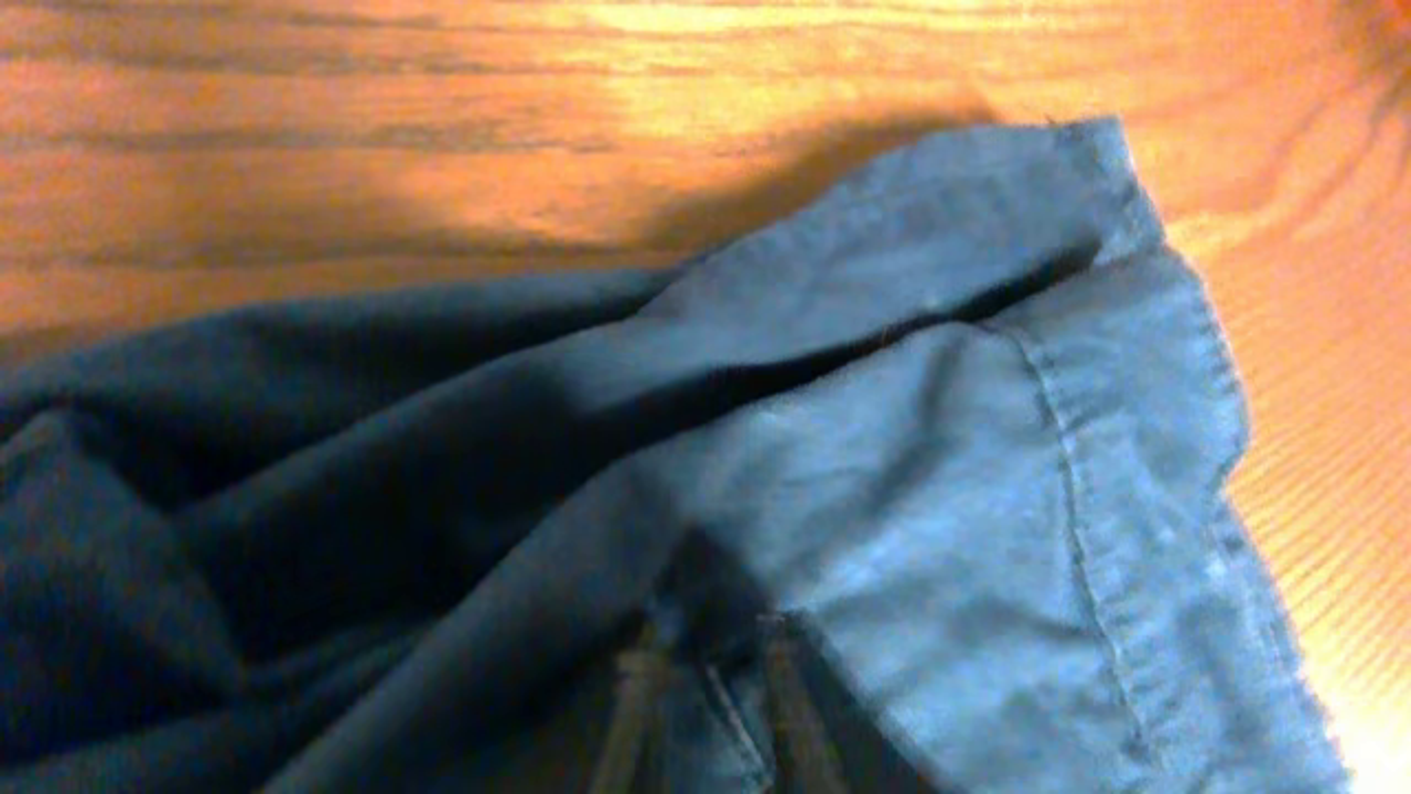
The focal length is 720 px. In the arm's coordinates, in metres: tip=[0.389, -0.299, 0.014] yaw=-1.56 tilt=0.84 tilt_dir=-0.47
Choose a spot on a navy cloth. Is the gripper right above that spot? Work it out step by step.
Navy cloth: pixel (878, 428)
Spot straight below the gripper: (645, 642)
Offset right in the image ~ 0.045 m
Offset up in the image ~ 0.040 m
Image right, in the arm's axes = (cos(yaw), sin(yaw)) = (cos(-1.56), sin(-1.56)) = (0.011, -1.000)
Image up, in the arm's axes = (-sin(yaw), cos(yaw)) = (1.000, 0.011)
Move = offset right * image right + offset up * image up = 0.045 * (0.011, -1.000) + 0.040 * (1.000, 0.011) = (0.040, -0.045) m
Goal = tip + move = (0.389, -0.299) + (0.040, -0.045) = (0.429, -0.344) m
Length of the move = sqrt(0.040**2 + (-0.045)**2) = 0.060 m
Lined up (within 0.02 m)? 0.060 >= 0.02, so no
